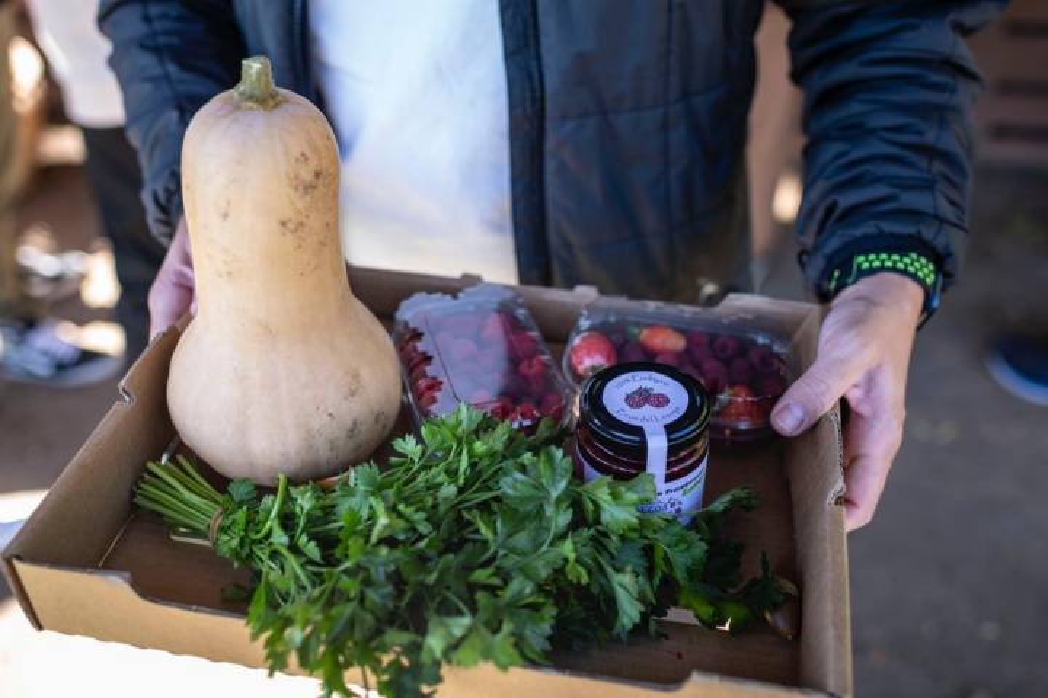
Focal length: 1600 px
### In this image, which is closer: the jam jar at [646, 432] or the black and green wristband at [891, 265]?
The jam jar

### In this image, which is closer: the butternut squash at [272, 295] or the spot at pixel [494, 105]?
The butternut squash at [272, 295]

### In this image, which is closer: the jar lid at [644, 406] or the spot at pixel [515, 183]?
The jar lid at [644, 406]

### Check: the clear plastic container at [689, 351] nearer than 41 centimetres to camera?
No

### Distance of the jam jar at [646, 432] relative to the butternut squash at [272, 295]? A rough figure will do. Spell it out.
Twenty-one centimetres

